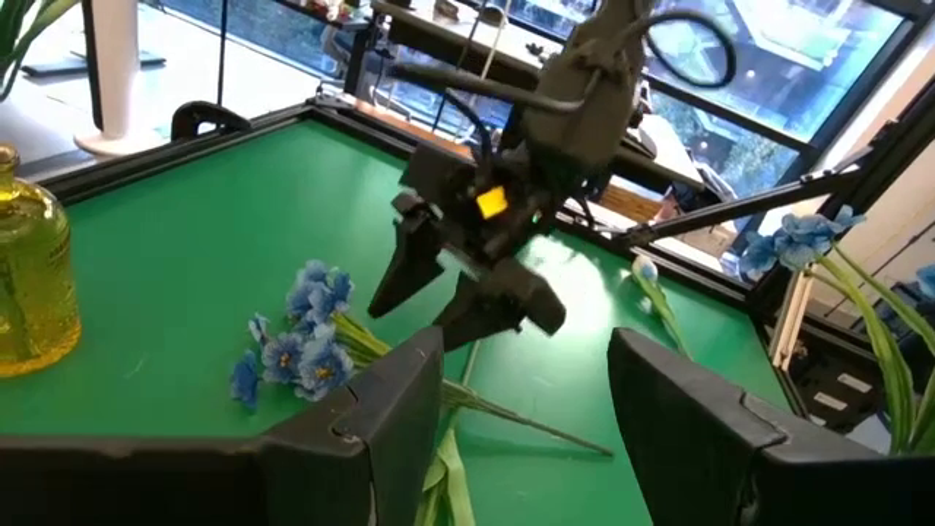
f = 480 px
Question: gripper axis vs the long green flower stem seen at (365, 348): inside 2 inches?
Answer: no

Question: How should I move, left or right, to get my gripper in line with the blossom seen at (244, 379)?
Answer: left

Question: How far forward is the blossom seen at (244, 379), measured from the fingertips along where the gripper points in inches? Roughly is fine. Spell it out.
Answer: seven inches

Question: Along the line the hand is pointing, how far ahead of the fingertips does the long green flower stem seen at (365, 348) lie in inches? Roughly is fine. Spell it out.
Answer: eight inches

